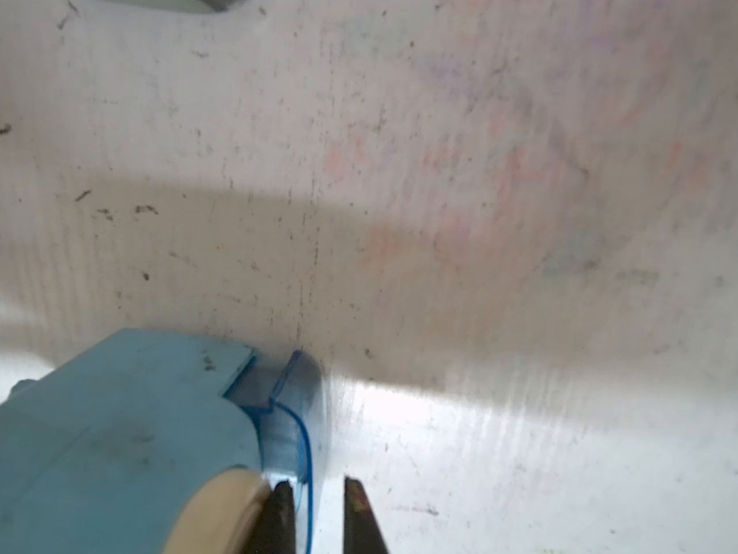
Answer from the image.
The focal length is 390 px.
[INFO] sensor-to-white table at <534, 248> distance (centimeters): 10.9
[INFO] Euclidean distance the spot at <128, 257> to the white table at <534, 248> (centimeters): 11.8
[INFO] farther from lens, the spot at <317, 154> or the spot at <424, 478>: spot at <424, 478>
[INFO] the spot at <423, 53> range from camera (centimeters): 9.8
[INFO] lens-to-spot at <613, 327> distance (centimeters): 11.4
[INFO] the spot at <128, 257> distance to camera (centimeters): 11.2
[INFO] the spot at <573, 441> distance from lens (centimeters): 12.3
